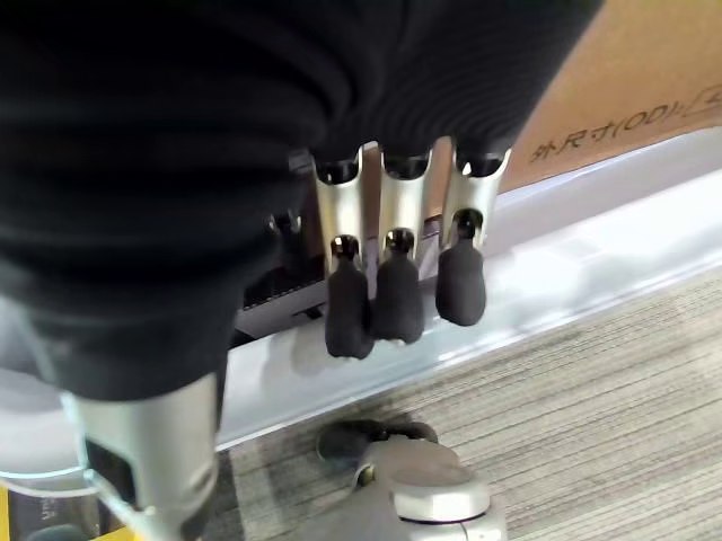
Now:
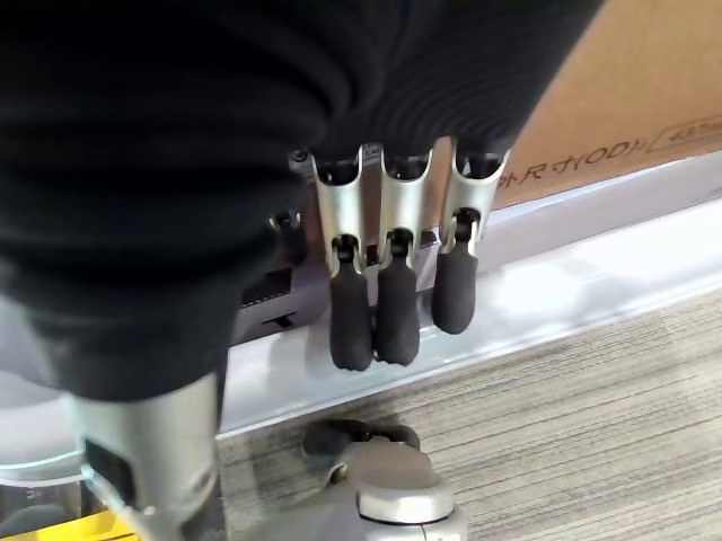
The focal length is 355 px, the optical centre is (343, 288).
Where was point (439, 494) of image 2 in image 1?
[473, 489]
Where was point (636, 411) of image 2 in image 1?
[653, 393]
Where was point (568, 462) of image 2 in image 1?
[588, 449]
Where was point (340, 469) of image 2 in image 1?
[366, 470]
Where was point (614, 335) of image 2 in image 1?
[625, 318]
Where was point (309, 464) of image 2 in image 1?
[327, 468]
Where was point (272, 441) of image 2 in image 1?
[287, 446]
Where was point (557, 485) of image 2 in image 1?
[580, 472]
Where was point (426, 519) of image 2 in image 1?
[465, 515]
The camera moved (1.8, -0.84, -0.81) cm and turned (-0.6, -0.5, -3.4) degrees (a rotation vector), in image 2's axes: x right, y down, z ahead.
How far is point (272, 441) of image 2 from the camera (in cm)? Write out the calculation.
Match in image 1: (287, 446)
Lens distortion: small
Without the rotation = (287, 446) rotated by (0.6, 0.5, 3.4) degrees = (281, 438)
Shift in x = 281 - 272 = 9 px, too small to triangulate
Depth by eye ≈ 62.3 cm
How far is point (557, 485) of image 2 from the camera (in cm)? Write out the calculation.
Match in image 1: (580, 472)
Lens distortion: small
Without the rotation = (580, 472) rotated by (0.6, 0.5, 3.4) degrees = (572, 482)
Shift in x = 572 - 557 = 15 px
Pixels from centre = 572 - 343 = 229 px
Depth = (focal length * move right - pixels from centre * move ahead) / shift = (355 * 1.8 - 229 * (-0.81)) / 15 = (639 - (-185.49)) / 15 = 824.49 / 15 = 55.0 cm
